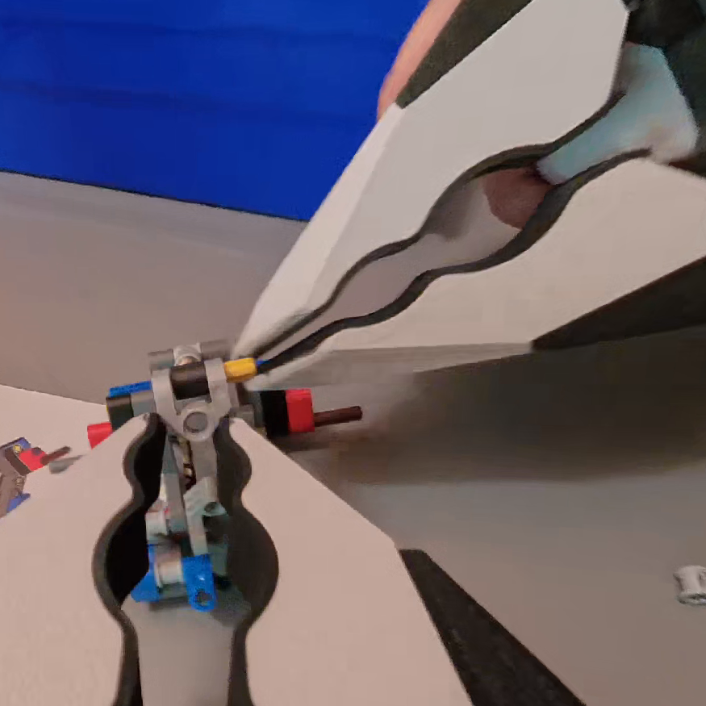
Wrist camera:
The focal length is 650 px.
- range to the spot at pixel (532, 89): 6.2 inches
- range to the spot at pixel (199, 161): 11.8 inches
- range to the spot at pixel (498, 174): 8.4 inches
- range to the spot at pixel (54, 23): 10.5 inches
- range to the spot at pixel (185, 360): 5.9 inches
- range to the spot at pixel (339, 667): 2.9 inches
